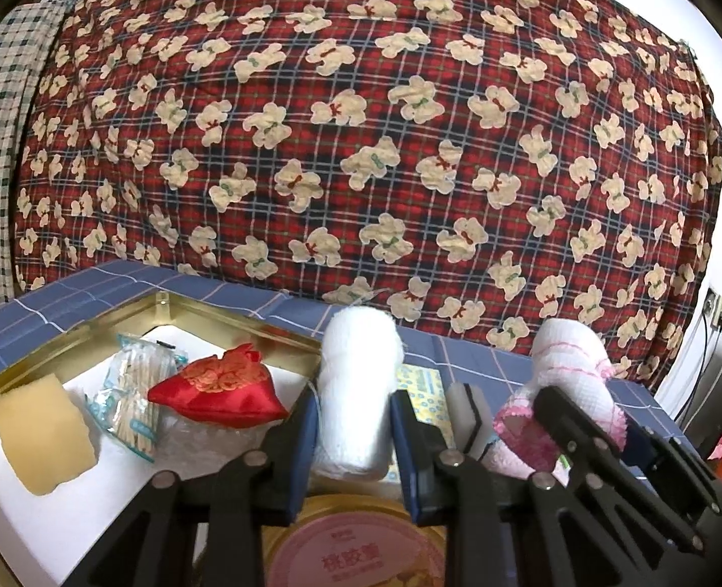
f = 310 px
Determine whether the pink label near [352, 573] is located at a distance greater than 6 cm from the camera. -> Yes
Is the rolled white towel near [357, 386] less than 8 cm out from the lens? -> No
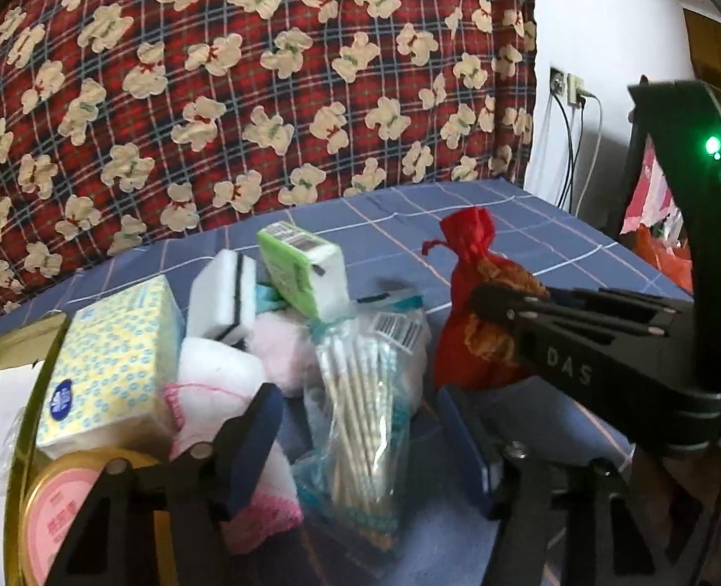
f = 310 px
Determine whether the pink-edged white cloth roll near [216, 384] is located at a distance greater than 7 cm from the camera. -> Yes
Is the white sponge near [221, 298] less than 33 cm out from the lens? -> Yes
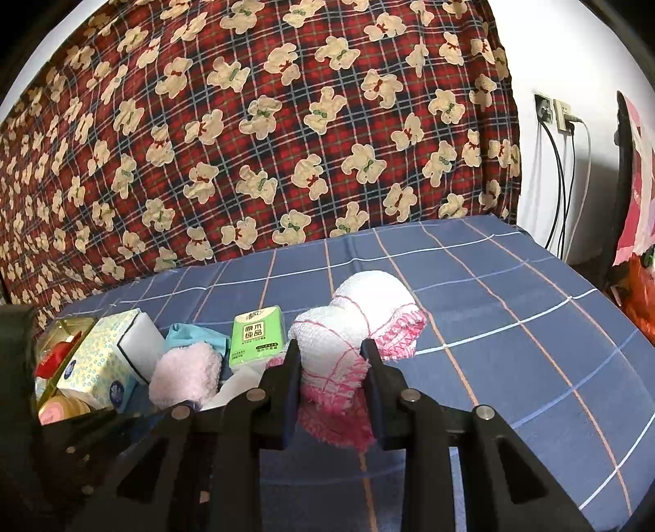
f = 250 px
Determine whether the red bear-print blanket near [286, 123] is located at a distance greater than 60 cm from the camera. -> No
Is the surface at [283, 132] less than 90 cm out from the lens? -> Yes
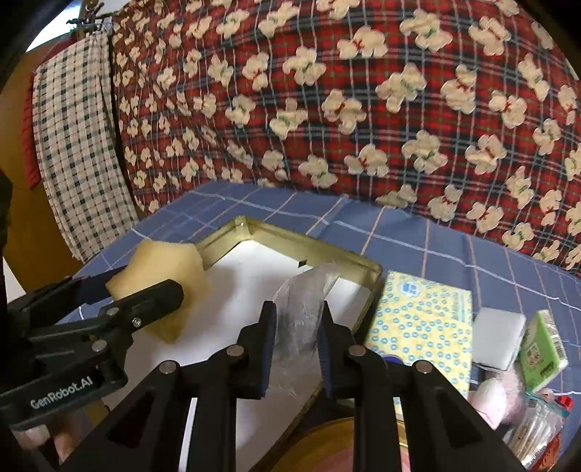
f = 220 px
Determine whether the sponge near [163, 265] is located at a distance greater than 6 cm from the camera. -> Yes
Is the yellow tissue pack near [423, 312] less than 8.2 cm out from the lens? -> No
